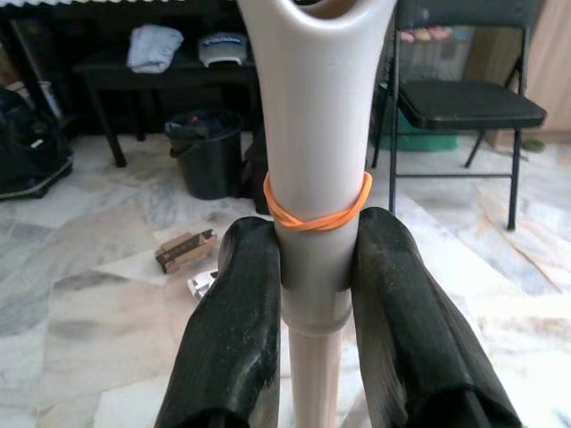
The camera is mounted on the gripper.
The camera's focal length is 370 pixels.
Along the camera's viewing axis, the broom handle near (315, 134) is 7 cm out.
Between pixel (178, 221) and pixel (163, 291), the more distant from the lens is pixel (178, 221).
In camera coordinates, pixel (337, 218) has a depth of 8 cm.
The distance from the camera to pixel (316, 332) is 10 cm.
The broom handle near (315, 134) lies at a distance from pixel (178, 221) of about 131 cm.
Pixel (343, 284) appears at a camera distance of 9 cm.
